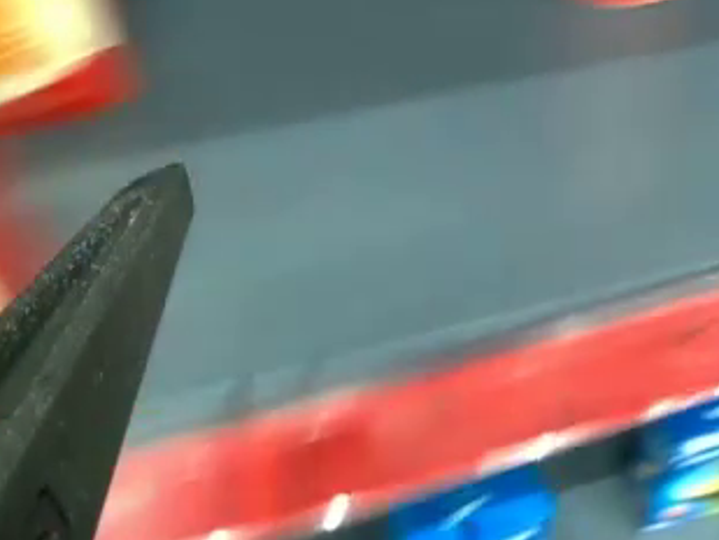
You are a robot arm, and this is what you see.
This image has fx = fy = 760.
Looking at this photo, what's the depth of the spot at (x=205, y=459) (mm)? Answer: 237
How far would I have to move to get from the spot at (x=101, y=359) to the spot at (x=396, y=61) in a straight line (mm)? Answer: 276
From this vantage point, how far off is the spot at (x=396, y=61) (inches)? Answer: 13.6
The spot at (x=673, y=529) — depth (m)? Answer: 0.601
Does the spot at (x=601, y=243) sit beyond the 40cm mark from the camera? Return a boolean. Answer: false
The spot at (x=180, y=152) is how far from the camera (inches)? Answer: 12.4
